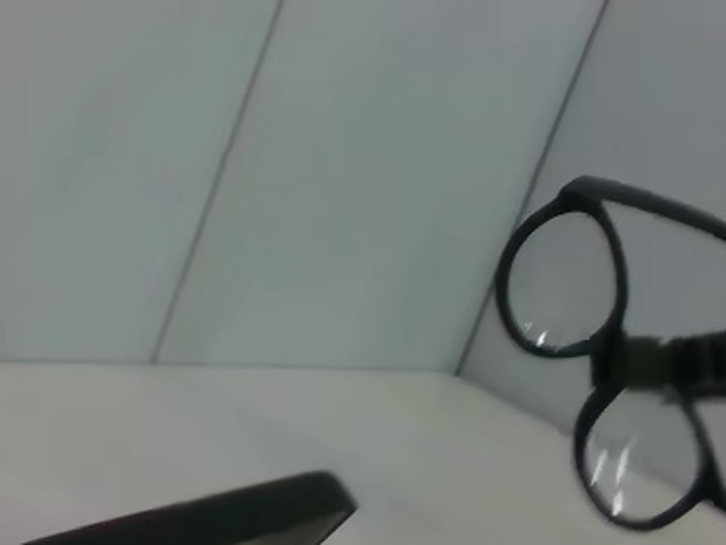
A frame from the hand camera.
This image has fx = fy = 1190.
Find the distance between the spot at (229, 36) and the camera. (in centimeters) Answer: roughly 65.5 centimeters
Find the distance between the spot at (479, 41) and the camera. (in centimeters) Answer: roughly 86.3 centimeters
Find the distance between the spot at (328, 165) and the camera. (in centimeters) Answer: roughly 77.3 centimeters
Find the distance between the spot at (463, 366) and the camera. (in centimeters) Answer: roughly 103.6 centimeters
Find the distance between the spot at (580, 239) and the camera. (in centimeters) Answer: roughly 98.5 centimeters
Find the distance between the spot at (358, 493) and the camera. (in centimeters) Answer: roughly 64.3 centimeters
